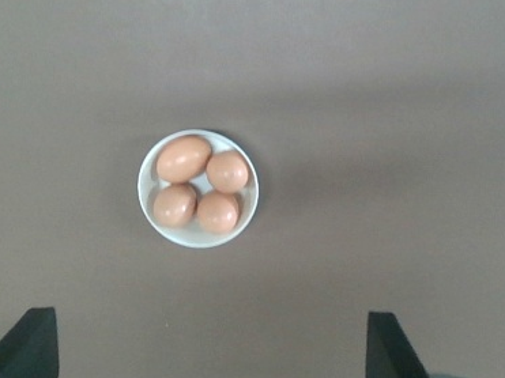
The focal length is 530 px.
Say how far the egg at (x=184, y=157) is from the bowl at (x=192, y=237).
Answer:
0.083 m
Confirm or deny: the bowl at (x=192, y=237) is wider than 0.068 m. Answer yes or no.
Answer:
yes
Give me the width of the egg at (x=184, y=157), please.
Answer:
0.044 m
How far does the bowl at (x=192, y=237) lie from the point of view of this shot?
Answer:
0.530 m
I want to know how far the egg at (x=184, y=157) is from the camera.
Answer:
0.517 m
